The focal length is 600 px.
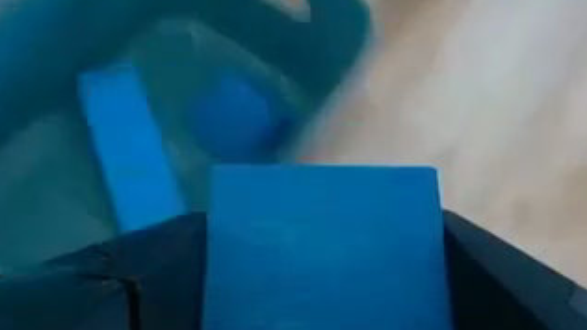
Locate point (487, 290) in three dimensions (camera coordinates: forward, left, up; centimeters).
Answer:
(8.0, -2.5, -1.6)

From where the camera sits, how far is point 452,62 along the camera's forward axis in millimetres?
298

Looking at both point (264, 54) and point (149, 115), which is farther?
point (264, 54)

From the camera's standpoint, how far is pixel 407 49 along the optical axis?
0.296m

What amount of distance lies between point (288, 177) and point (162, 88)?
0.167 meters

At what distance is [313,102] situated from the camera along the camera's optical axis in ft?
0.828

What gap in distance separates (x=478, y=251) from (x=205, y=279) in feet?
0.133

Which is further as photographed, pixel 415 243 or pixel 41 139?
pixel 41 139

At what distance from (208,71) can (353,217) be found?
0.178 metres

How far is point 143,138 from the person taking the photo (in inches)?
8.74

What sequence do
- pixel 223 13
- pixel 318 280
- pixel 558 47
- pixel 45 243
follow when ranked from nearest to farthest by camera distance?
pixel 318 280
pixel 45 243
pixel 223 13
pixel 558 47

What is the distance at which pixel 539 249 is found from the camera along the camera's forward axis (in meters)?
0.253

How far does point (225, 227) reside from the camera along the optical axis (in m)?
0.095

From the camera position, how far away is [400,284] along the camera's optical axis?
0.092 m

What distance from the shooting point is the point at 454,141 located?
0.895 ft

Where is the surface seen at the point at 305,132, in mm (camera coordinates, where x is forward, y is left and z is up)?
(215, -4, 12)

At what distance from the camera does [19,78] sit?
0.208 meters

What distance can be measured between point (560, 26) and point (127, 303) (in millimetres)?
316

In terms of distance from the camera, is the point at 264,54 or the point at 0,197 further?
the point at 264,54

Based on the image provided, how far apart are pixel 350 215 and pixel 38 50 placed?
16.0 cm

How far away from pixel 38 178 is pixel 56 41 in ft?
0.170

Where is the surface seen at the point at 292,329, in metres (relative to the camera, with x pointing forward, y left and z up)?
(0.089, 0.000, -0.024)

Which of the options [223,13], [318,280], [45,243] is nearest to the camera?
[318,280]
